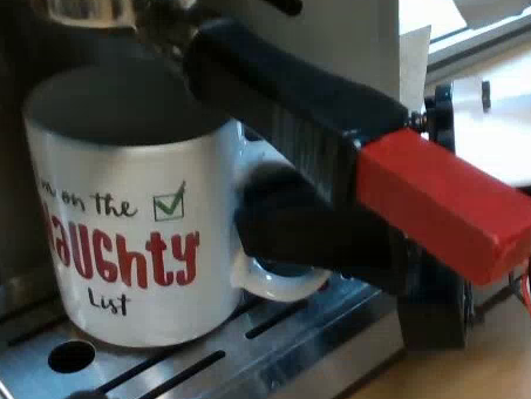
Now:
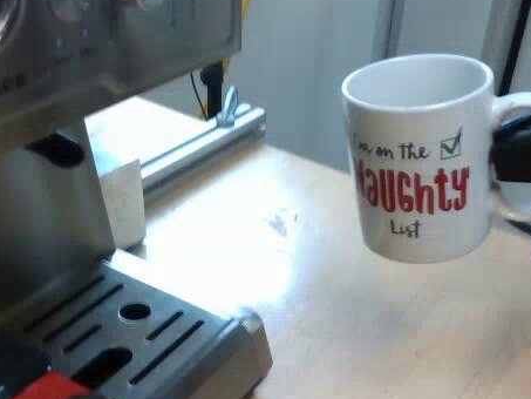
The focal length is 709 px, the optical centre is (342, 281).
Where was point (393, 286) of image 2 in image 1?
out of view
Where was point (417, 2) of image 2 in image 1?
out of view
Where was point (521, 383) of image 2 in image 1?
out of view
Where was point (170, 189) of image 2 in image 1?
[448, 73]
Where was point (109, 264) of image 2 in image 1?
hidden
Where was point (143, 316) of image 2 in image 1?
hidden
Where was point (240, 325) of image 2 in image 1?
hidden
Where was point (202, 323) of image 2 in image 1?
hidden
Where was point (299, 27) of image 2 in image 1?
out of view
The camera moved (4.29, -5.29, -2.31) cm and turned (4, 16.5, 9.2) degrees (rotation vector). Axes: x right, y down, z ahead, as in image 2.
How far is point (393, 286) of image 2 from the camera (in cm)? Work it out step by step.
Match in image 1: out of view, so can't triangulate
Depth ≈ 59.3 cm
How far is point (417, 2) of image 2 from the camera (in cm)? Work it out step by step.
Match in image 1: out of view, so can't triangulate
Depth ≈ 127.4 cm
